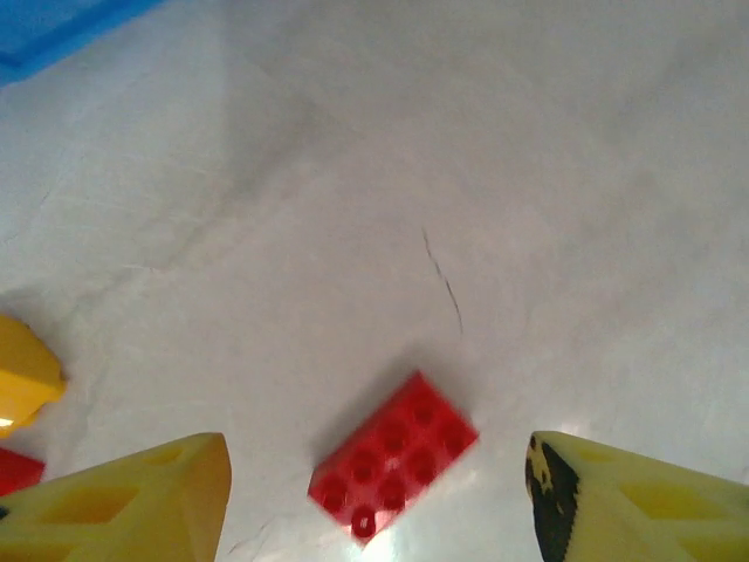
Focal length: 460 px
[INFO] the red brick forward separation from the gripper tips along the gripper's axis: 6.0 cm
[INFO] the red brick offset left or right of the jaws: right: 0.9 cm
